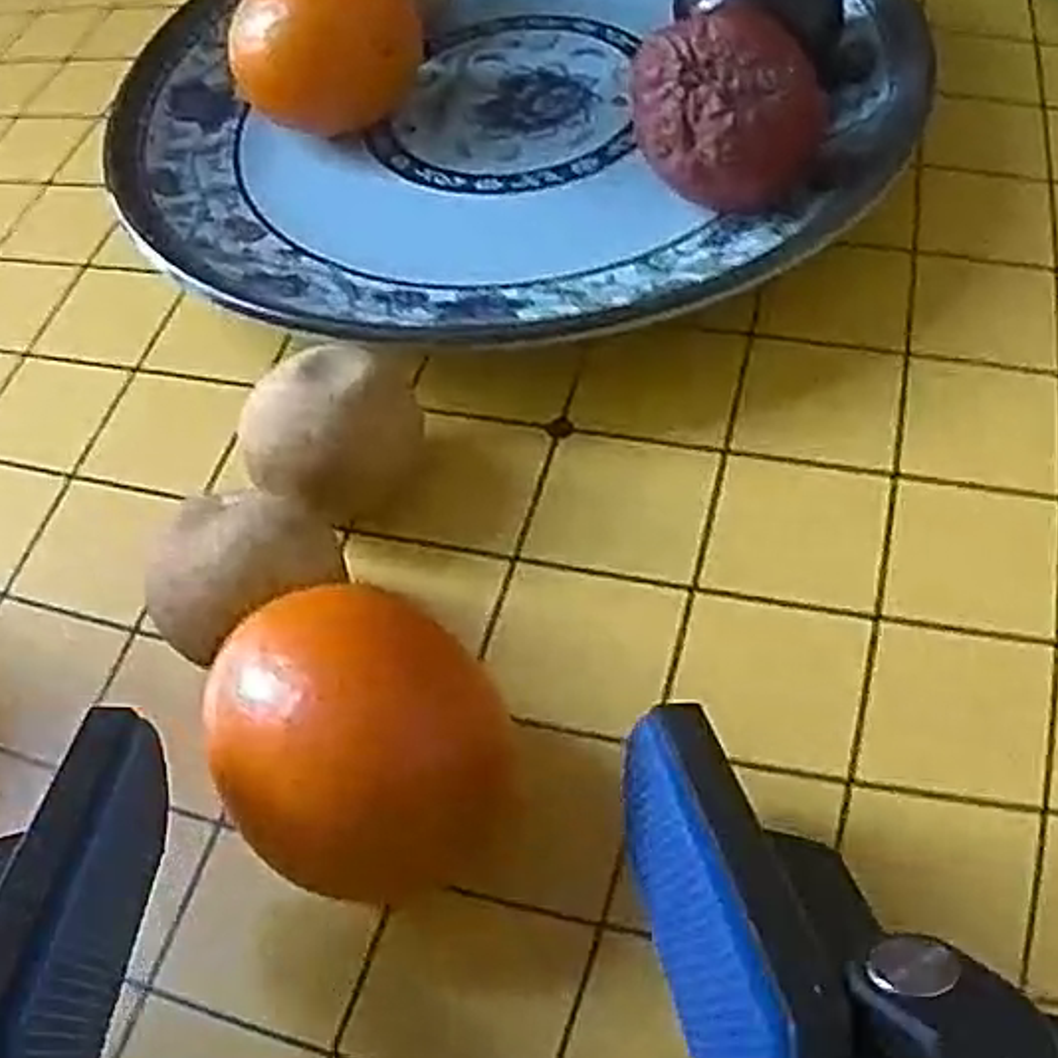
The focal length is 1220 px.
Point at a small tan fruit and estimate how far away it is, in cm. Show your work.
Location: (226, 553)
Edges: (150, 612), (310, 513)
Apparent size = sqrt((310 - 150)**2 + (612 - 513)**2) = 188 px
True size ~ 2.3 cm
Distance from the camera = focal length * true size / apparent size = 1220 * 2.3 / 188 = 14.9 cm
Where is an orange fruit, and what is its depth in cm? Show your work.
Location: (359, 749)
Edges: (283, 594), (429, 887)
Apparent size = sqrt((429 - 283)**2 + (887 - 594)**2) = 327 px
True size ~ 3.3 cm
Distance from the camera = focal length * true size / apparent size = 1220 * 3.3 / 327 = 12.3 cm
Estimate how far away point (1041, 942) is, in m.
0.11
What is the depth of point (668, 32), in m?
0.17
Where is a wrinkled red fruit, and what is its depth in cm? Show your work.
Location: (722, 88)
Edges: (682, 19), (774, 203)
Apparent size = sqrt((774 - 682)**2 + (203 - 19)**2) = 206 px
True size ~ 3.0 cm
Distance from the camera = focal length * true size / apparent size = 1220 * 3.0 / 206 = 17.8 cm
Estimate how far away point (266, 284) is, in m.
0.19
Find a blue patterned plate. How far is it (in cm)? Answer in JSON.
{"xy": [502, 212], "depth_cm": 19.6}
